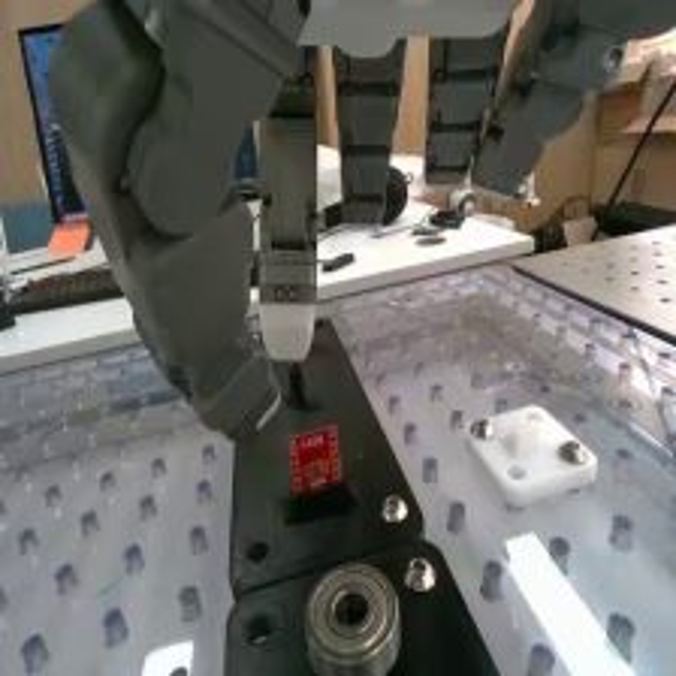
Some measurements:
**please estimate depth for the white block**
167 mm.

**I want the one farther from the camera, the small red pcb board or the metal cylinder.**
The small red pcb board.

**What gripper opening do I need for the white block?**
38 mm.

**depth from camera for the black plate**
146 mm.

